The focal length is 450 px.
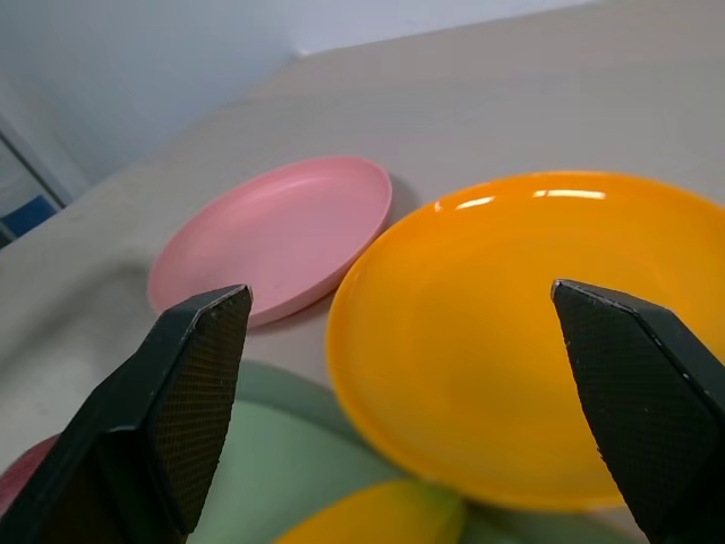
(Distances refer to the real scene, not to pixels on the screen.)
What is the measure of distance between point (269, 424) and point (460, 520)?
0.099 metres

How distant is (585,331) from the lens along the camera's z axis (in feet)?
0.290

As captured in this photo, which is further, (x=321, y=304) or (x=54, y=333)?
(x=54, y=333)

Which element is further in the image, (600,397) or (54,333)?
(54,333)

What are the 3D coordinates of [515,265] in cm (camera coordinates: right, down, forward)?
(8.3, -0.3, 23.4)

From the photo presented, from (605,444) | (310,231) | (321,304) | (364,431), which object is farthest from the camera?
(310,231)

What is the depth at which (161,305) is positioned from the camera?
1.021 feet

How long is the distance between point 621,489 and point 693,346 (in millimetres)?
28

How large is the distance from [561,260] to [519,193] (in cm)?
5.5

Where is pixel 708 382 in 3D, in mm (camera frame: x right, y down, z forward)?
(48, 15, 61)

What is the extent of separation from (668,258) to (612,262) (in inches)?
0.90

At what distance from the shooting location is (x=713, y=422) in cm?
5.7

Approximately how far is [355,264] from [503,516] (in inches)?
5.91

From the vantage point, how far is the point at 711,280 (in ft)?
0.589

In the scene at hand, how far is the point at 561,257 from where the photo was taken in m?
0.227

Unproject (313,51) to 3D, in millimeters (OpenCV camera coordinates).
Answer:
(-76, -386, 782)

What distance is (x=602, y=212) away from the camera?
9.17 inches

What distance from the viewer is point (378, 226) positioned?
0.922ft

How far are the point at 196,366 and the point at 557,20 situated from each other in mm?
574

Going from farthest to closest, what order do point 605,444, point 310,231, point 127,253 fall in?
point 127,253 > point 310,231 > point 605,444

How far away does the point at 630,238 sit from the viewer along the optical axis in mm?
217

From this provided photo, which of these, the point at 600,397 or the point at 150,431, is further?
the point at 600,397

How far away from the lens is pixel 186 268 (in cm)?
35.5
